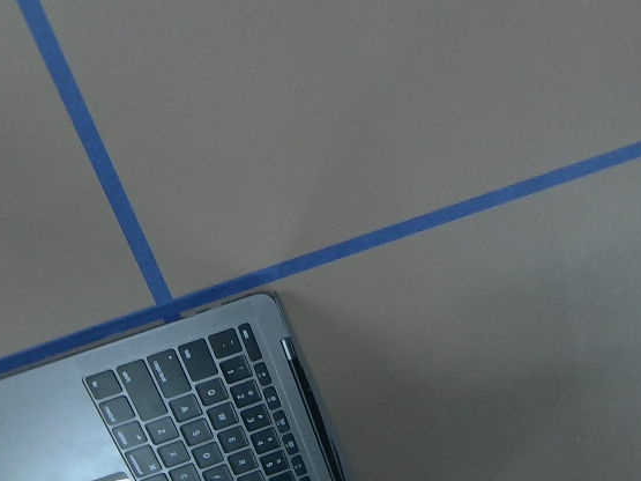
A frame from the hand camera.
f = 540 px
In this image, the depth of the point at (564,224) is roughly 340 millimetres.
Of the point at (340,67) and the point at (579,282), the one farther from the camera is the point at (579,282).
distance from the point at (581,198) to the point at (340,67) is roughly 175 millimetres
